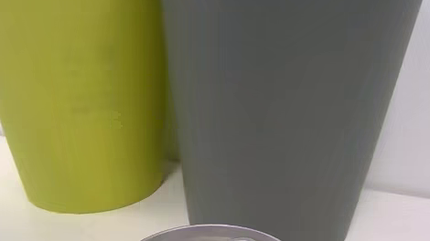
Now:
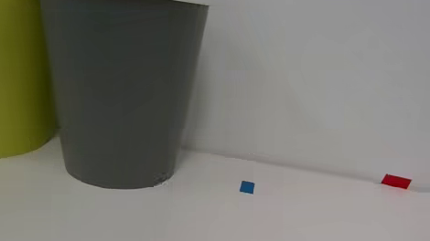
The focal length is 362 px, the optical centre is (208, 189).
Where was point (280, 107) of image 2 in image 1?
out of view
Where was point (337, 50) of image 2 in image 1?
out of view
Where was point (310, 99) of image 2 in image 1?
out of view
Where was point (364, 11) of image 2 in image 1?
out of view
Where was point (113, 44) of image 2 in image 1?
[290, 27]
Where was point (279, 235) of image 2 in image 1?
out of view
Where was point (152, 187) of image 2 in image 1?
out of view
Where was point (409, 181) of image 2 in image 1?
out of view
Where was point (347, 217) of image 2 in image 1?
out of view
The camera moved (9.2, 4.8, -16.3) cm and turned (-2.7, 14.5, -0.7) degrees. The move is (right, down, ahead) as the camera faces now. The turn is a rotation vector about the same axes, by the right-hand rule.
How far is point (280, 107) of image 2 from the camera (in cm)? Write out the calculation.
Same point in image 1: out of view, so can't triangulate
Depth by eye ≈ 57.1 cm
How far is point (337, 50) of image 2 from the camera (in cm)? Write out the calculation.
Same point in image 1: out of view, so can't triangulate
Depth by eye ≈ 52.3 cm
